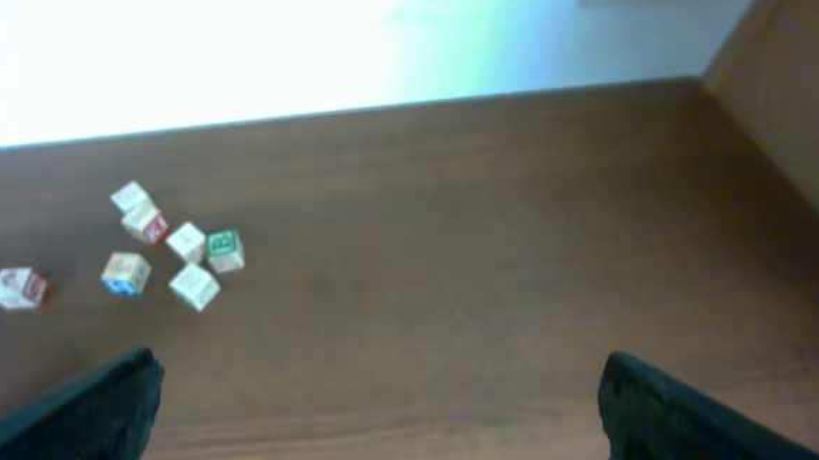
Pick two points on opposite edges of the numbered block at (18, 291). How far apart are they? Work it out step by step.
Physical size ≈ 4.1 cm
Edge pixels: (18, 268), (18, 309)
Size in pixels = 309 - 268 = 41 px
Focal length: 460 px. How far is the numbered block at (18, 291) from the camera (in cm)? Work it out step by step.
Distance from the camera = focal length × physical size / size in pixels = 460 × 4.1 / 41 = 46.0 cm
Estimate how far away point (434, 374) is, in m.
0.420
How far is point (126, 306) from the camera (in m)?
0.465
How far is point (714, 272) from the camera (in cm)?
48.3
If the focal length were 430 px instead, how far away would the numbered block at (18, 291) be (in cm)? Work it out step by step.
Distance from the camera = focal length × physical size / size in pixels = 430 × 4.1 / 41 = 43.0 cm
